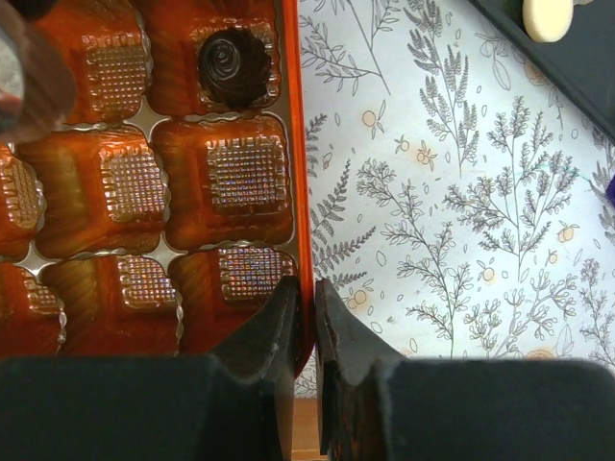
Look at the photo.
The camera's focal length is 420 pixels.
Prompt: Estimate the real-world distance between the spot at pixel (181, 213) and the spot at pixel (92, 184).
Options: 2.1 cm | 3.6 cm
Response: 3.6 cm

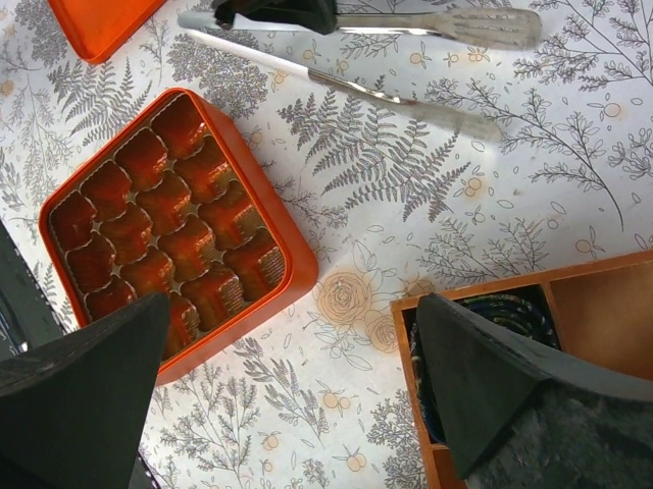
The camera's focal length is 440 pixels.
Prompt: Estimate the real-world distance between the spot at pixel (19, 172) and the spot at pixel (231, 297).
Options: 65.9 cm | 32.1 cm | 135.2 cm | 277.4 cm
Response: 32.1 cm

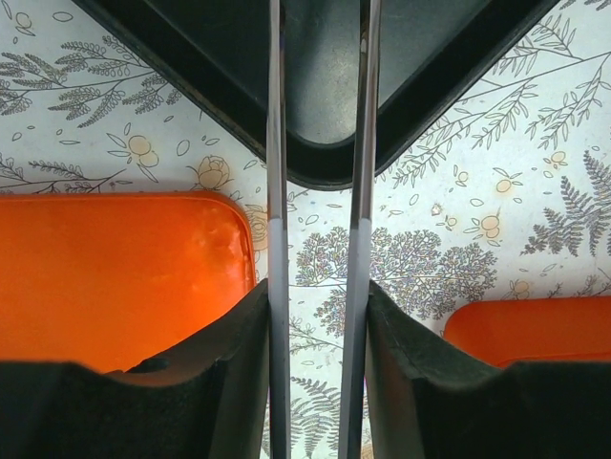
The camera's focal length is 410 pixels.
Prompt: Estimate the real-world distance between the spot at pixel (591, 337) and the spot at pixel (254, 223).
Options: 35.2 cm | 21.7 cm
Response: 21.7 cm

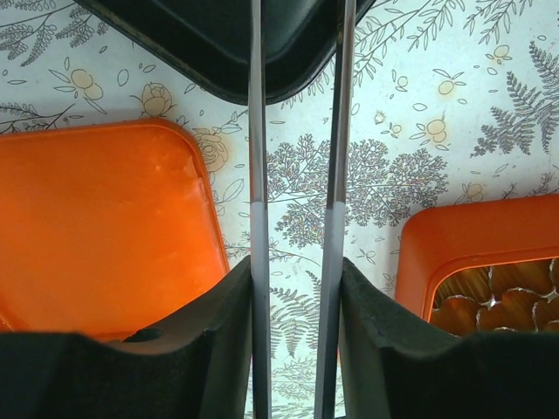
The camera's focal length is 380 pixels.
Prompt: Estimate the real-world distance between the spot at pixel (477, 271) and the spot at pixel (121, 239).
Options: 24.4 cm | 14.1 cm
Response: 24.4 cm

